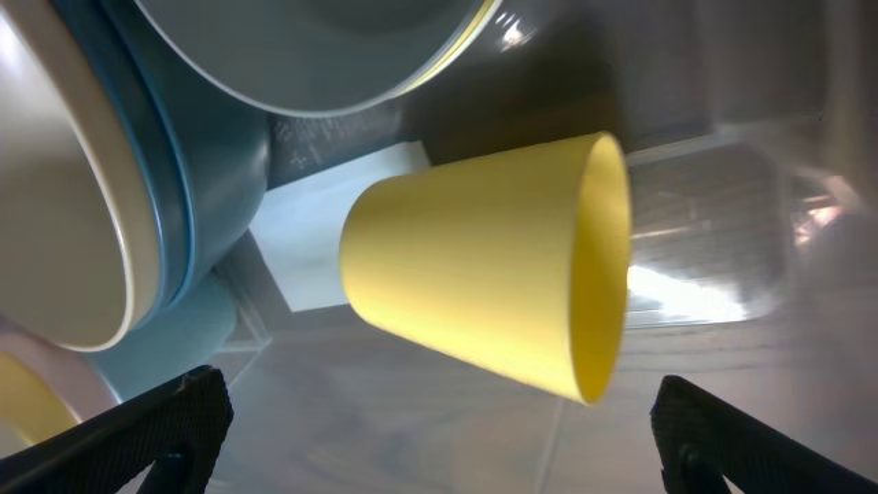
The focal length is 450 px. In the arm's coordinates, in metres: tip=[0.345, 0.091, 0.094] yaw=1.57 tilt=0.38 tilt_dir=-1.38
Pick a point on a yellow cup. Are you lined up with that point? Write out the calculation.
Yellow cup: at (486, 239)
Going straight down, the gripper lands at: (477, 324)
Gap right in the image ≈ -0.001 m
Gap up in the image ≈ 0.022 m
Image right, in the arm's axes = (cos(yaw), sin(yaw)) = (cos(1.57), sin(1.57)) = (0.001, 1.000)
Image up, in the arm's axes = (-sin(yaw), cos(yaw)) = (-1.000, 0.001)
Move = gap right × image right + gap up × image up = -0.001 × (0.001, 1.000) + 0.022 × (-1.000, 0.001) = (-0.022, -0.001) m
Target = tip + move = (0.345, 0.091) + (-0.022, -0.001) = (0.323, 0.090) m
Distance to move = √((-0.022)² + (-0.001)²) = 0.022 m
Lined up (within 0.02 m)? 0.022 ≥ 0.02, so no
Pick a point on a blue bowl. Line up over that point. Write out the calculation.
Blue bowl: at (214, 125)
Going straight down, the gripper lands at: (477, 324)
Gap right in the image ≈ -0.100 m
Gap up in the image ≈ 0.040 m
Image right, in the arm's axes = (cos(yaw), sin(yaw)) = (cos(1.57), sin(1.57)) = (0.001, 1.000)
Image up, in the arm's axes = (-sin(yaw), cos(yaw)) = (-1.000, 0.001)
Move = gap right × image right + gap up × image up = -0.100 × (0.001, 1.000) + 0.040 × (-1.000, 0.001) = (-0.040, -0.100) m
Target = tip + move = (0.345, 0.091) + (-0.040, -0.100) = (0.305, -0.009) m
Distance to move = √((-0.040)² + (-0.100)²) = 0.108 m
Lined up to begin with (within 0.02 m)? 0.108 ≥ 0.02, so no
